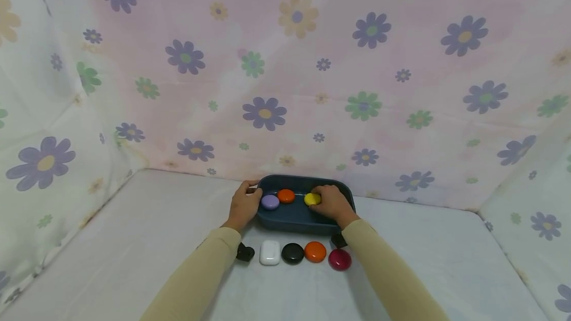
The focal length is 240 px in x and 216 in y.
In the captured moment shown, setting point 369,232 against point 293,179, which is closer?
point 369,232

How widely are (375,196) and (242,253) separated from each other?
41.8 cm

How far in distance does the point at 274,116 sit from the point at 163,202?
37.7 centimetres

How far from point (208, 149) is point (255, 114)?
0.628 feet

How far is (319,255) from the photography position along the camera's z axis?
1.800 ft

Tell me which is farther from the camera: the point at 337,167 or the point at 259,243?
the point at 337,167

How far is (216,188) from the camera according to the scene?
0.682 m

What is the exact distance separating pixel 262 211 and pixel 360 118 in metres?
0.347

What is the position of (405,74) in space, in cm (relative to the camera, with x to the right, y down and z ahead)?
(22.8, -18.2, 45.8)

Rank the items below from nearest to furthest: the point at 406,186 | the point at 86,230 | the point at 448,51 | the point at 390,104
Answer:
the point at 448,51, the point at 390,104, the point at 86,230, the point at 406,186

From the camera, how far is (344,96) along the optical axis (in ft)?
1.661

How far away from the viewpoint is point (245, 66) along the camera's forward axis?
476 millimetres

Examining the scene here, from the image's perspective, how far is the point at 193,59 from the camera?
0.471 meters

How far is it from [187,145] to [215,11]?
356 mm

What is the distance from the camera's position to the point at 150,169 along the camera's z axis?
752 millimetres

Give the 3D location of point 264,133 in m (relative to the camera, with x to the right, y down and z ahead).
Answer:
(-0.050, -0.073, 0.588)

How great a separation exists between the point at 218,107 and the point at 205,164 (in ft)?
0.740

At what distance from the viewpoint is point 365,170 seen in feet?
2.130

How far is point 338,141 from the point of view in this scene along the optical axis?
0.594m

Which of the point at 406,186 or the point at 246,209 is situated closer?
the point at 246,209

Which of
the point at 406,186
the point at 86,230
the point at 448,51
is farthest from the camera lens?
the point at 406,186

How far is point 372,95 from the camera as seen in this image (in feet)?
1.641

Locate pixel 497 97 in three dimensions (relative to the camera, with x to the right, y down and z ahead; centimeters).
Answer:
(41.0, -13.5, 46.2)
